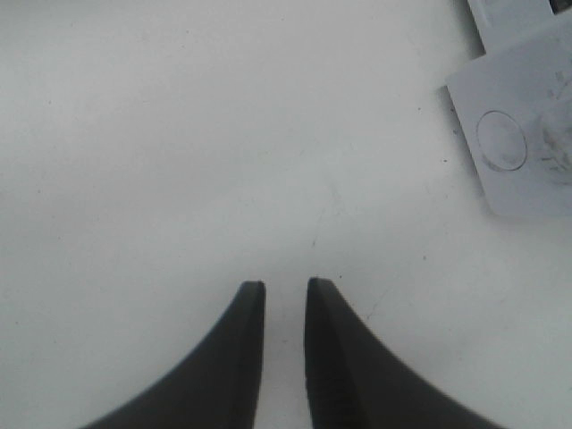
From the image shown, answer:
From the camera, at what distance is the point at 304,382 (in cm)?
27.7

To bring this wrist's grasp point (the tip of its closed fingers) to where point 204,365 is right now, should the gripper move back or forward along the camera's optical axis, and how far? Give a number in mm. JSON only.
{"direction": "back", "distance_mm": 44}

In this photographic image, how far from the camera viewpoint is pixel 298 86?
27.7 cm

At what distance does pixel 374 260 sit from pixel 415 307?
43 mm

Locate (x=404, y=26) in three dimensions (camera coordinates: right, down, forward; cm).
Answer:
(7.7, -11.2, 29.3)

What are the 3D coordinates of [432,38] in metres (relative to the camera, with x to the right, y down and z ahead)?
(0.096, -0.105, 0.297)

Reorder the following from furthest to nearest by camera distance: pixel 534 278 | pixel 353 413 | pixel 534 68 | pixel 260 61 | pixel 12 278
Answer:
pixel 534 278 > pixel 260 61 > pixel 12 278 > pixel 534 68 > pixel 353 413

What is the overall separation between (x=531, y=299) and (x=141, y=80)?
0.29 m

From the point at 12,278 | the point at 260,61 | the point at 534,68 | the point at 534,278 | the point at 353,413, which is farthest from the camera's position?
the point at 534,278

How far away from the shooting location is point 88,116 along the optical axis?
24.9 cm

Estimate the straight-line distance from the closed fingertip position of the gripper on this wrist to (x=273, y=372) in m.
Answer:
0.17

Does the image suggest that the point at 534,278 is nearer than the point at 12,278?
No

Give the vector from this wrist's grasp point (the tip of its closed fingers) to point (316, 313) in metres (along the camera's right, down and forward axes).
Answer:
(0.007, -0.006, -0.020)

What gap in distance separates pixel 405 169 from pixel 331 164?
0.05 meters

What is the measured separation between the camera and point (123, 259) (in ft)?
0.83

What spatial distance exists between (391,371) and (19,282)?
0.23m

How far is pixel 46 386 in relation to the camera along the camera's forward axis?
24.2 centimetres

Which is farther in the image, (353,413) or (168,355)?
(168,355)

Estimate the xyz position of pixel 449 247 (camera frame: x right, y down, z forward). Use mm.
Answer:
(109, 33, 300)

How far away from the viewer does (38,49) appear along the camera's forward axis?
0.798 ft

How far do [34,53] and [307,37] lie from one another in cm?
15.4

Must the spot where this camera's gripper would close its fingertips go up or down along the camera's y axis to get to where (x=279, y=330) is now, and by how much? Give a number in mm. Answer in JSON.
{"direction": "down", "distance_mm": 49}

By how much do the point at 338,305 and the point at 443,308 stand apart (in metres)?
0.22

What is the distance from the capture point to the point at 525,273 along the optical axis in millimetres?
315

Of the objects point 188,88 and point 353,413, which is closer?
point 353,413

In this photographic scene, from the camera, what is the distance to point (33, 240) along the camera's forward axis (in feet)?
0.79

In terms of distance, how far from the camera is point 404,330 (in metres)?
0.29
